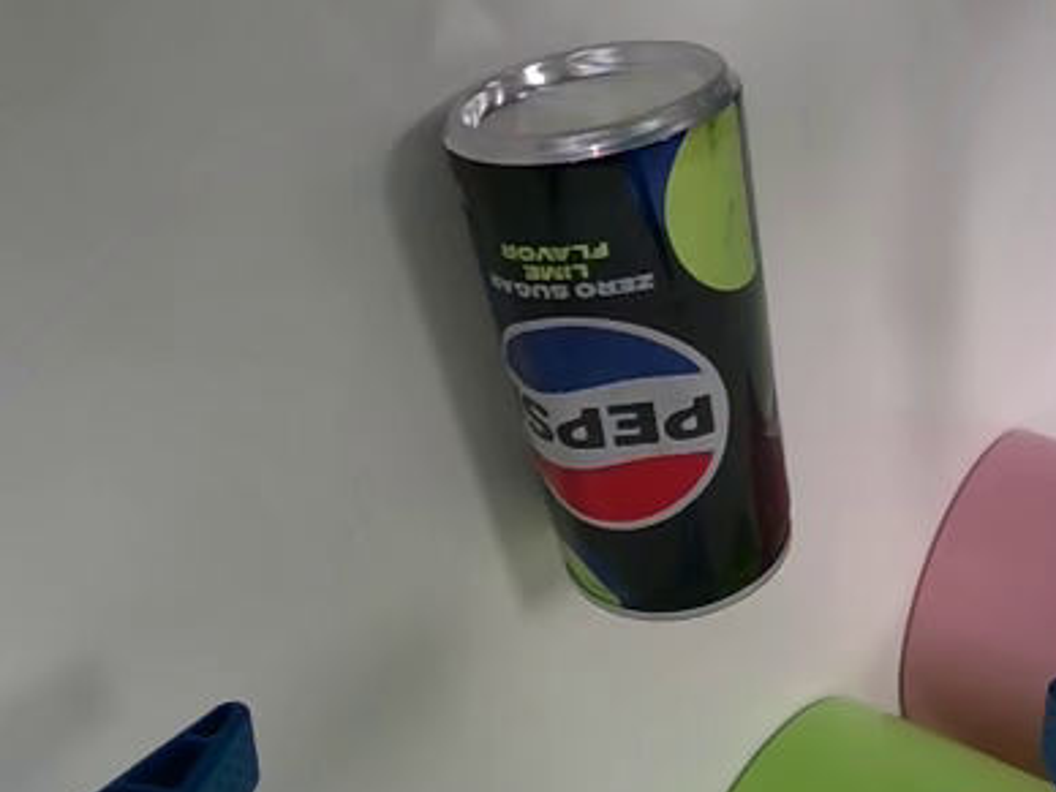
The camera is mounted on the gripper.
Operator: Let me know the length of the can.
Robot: I'd say 114 millimetres.
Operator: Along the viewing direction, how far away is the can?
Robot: Roughly 172 millimetres.
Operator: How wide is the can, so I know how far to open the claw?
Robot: It's about 48 millimetres across.
